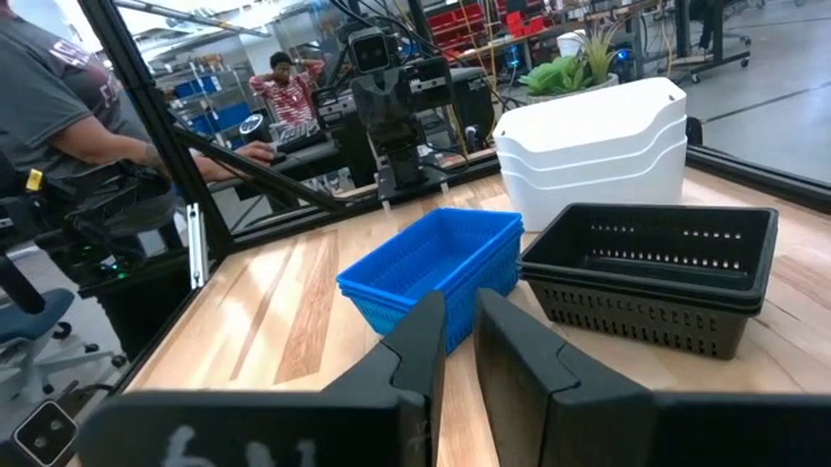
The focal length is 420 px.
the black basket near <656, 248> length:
16.3 cm
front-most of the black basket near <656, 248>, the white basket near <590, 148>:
the black basket
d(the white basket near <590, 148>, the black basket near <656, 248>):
13.7 cm
